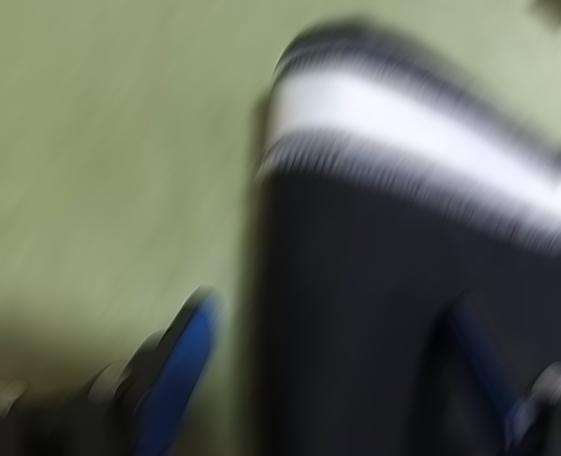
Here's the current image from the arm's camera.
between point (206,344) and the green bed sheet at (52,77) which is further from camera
the green bed sheet at (52,77)
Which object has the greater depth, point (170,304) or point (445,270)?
point (445,270)
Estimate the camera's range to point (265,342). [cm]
10.6 centimetres
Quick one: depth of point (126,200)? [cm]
11.3 centimetres
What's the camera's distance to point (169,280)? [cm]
10.8 centimetres
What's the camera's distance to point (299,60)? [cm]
13.1 centimetres
